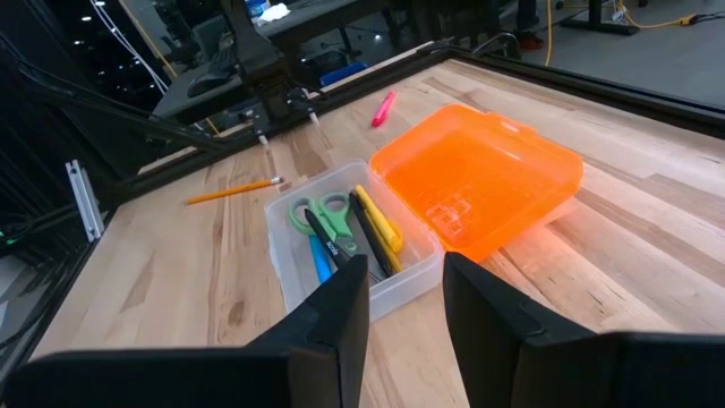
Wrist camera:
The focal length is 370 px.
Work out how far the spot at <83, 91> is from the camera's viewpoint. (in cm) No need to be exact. 63 cm
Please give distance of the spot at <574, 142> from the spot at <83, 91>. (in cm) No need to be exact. 77 cm
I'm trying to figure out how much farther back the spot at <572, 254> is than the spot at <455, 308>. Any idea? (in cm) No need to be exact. 20 cm
